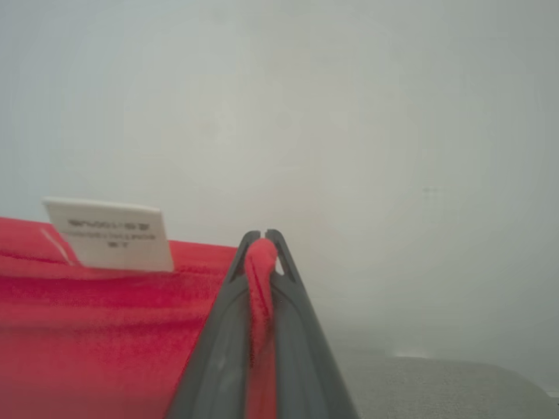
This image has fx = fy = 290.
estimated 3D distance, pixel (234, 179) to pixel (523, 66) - 0.42m.
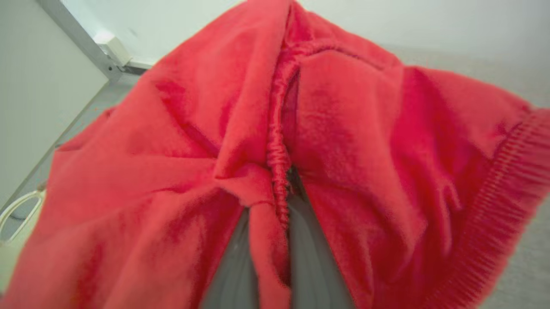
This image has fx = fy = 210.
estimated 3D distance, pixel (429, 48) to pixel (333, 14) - 0.17m.
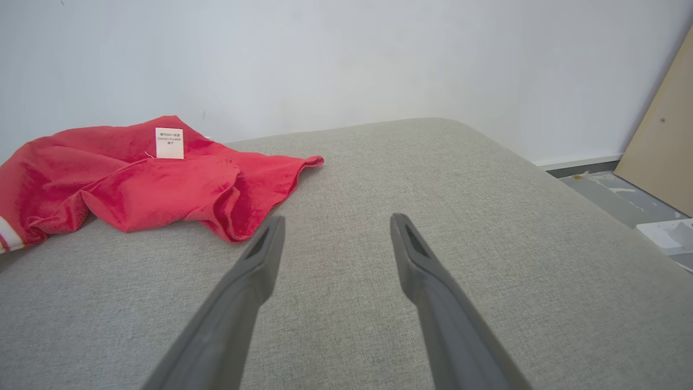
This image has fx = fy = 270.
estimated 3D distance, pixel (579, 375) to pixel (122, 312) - 0.29m.
